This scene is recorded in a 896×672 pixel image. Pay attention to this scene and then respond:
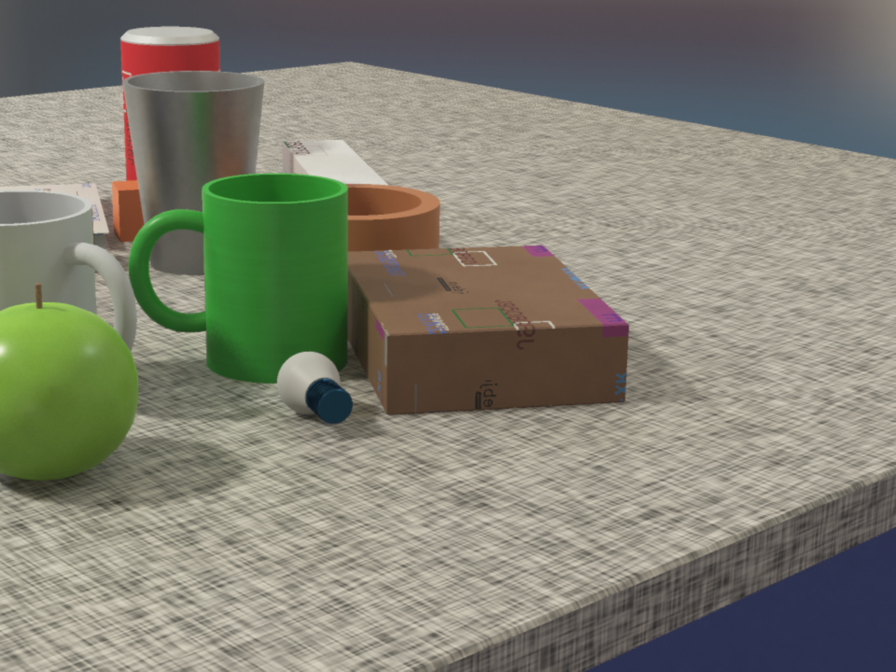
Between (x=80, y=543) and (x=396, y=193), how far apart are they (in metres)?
0.431

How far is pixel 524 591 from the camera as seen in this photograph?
600 mm

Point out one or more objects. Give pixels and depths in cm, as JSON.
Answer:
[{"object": "box", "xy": [482, 330], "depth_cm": 77.1}, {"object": "cup", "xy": [189, 147], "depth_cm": 97.2}]

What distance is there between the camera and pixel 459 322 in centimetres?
78.2

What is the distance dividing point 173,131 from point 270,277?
0.675ft

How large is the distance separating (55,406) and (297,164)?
525 mm

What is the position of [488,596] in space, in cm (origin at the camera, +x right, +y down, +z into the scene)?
(1.4, 9.3, 59.5)

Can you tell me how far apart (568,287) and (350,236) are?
0.510 ft

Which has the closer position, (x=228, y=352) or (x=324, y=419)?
(x=324, y=419)

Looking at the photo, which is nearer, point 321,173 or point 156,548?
point 156,548

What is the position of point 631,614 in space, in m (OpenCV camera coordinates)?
(0.067, 0.102, 0.614)

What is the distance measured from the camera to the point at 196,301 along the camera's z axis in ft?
3.118

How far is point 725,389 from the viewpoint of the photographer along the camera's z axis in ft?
2.684

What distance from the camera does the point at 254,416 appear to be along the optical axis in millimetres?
769

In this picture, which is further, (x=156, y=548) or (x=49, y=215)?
(x=49, y=215)

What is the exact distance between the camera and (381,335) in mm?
778

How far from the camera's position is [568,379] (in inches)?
30.99

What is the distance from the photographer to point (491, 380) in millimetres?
779
